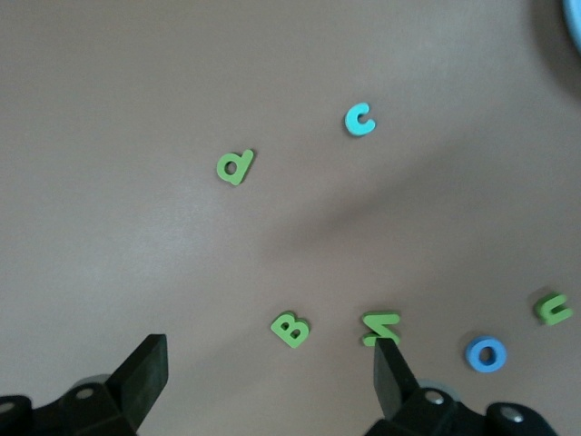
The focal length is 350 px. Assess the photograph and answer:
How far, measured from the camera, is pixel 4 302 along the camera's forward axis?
0.320m

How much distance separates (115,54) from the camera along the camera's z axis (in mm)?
293

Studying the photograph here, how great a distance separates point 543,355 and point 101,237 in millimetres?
422

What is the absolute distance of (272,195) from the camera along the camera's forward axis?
30.9 cm

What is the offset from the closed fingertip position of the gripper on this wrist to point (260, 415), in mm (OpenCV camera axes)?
(-21, 123, 171)

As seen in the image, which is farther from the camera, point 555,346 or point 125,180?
point 555,346

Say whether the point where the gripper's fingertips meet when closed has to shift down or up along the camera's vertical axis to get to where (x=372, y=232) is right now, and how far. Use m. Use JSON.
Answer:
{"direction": "up", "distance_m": 0.052}

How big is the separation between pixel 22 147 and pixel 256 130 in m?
0.204

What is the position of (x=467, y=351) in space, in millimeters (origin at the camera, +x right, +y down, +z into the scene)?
(162, 121, 325)

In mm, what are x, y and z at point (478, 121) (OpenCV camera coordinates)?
(160, -87, 301)

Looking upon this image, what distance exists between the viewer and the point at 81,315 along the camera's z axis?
32.1cm

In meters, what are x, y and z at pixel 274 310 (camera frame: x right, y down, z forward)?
(-0.017, 0.081, 0.322)

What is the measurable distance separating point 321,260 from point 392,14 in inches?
8.51

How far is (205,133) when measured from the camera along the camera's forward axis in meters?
0.301

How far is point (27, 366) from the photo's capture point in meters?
0.328

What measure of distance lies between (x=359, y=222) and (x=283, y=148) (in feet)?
0.302

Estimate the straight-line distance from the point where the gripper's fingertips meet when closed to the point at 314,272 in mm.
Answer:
157

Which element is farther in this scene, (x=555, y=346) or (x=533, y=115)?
(x=555, y=346)

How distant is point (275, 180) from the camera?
1.007 feet

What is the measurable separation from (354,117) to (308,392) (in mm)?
255

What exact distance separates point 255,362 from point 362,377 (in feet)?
0.334

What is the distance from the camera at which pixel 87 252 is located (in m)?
0.314

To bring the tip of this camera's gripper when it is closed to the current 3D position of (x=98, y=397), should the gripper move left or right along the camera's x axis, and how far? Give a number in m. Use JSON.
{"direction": "left", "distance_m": 0.048}

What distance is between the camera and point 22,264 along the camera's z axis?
0.315 meters
